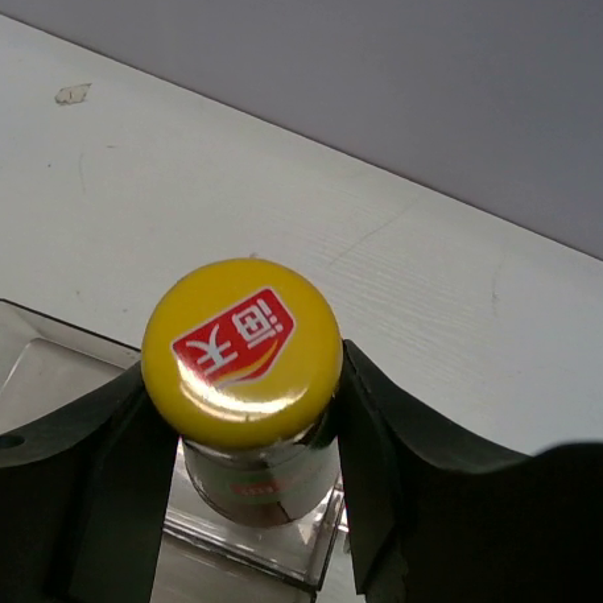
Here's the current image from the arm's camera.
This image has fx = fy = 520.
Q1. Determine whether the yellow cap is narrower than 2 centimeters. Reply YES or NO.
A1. NO

